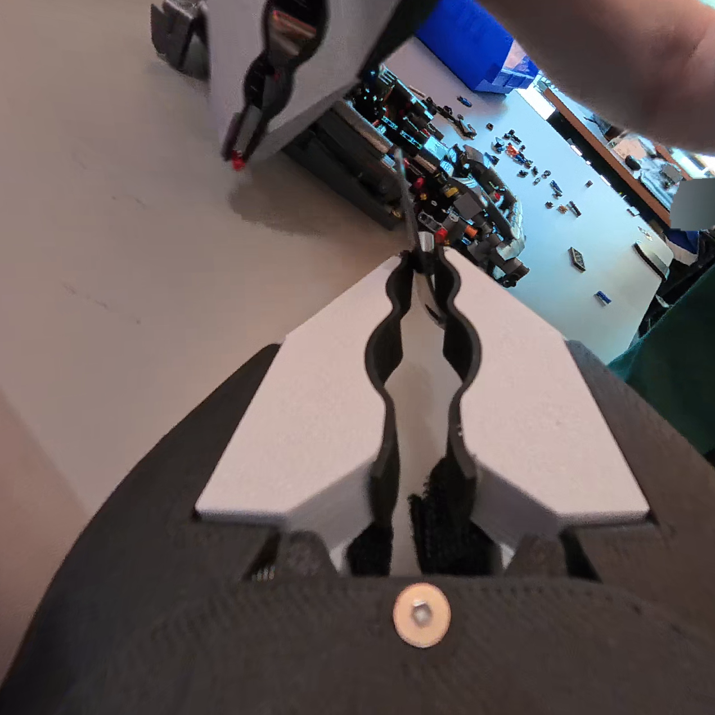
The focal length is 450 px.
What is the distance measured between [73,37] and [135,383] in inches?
7.94

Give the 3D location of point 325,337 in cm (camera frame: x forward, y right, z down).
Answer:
(9.8, -0.6, -0.5)

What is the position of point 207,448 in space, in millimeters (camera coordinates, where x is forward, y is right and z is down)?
(79, -23, 13)

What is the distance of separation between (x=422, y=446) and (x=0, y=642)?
138 mm

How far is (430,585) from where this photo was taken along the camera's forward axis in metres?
0.055

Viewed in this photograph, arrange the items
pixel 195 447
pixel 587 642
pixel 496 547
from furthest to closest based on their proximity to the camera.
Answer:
pixel 496 547, pixel 195 447, pixel 587 642

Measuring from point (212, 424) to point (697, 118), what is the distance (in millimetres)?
387

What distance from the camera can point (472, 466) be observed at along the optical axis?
70 millimetres

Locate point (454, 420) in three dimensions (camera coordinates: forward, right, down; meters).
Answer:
(0.078, 0.017, 0.010)

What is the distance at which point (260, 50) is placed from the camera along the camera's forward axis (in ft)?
0.559

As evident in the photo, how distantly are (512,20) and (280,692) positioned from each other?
1.163ft

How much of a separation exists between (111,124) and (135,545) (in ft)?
0.715

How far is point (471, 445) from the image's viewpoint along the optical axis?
0.073 m

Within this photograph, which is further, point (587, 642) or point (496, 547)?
point (496, 547)

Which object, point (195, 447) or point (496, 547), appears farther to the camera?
point (496, 547)

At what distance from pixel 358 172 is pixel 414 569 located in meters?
0.218

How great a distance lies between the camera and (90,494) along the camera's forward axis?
5.56 inches

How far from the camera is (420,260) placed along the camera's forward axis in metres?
0.127

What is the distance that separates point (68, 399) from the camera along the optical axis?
0.495ft

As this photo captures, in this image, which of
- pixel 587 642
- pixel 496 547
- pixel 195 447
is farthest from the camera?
pixel 496 547

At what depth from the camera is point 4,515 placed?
13.1 cm

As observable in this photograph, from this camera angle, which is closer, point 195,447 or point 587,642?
point 587,642

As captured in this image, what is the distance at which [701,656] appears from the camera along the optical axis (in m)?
0.045
